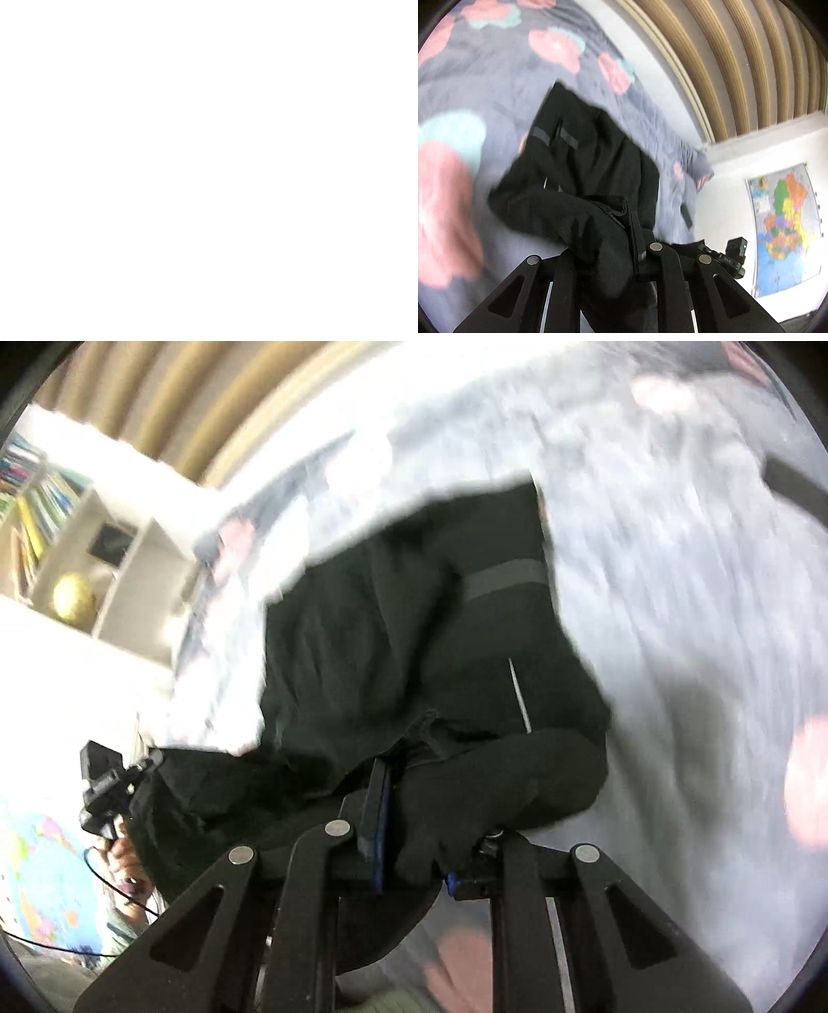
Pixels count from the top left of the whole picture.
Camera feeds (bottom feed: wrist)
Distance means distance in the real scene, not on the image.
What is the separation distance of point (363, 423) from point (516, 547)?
686 mm

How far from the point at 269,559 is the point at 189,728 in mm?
541

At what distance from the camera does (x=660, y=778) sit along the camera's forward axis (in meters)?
0.186

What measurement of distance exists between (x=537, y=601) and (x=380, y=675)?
18.0 centimetres

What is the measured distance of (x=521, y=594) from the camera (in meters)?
0.285

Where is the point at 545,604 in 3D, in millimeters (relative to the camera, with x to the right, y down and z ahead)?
(125, -76, 279)

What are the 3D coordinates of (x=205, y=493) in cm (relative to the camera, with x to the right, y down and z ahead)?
(-74.6, -67.8, 79.5)

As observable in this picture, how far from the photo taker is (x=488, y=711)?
0.275m

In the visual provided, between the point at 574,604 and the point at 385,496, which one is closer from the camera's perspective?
the point at 574,604

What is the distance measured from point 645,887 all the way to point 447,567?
1.181 feet

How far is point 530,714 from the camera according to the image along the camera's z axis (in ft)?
0.832

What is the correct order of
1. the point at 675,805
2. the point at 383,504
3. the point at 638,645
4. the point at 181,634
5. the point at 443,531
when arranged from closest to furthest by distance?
1. the point at 675,805
2. the point at 638,645
3. the point at 443,531
4. the point at 383,504
5. the point at 181,634

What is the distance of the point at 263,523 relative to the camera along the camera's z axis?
845mm

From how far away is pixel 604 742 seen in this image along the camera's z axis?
218 mm

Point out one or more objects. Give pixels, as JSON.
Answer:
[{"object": "white bookshelf", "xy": [77, 547]}]

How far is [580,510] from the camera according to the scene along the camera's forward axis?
29.7 centimetres

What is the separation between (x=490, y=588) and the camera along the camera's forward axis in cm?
29.8

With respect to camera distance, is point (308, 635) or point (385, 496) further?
point (385, 496)
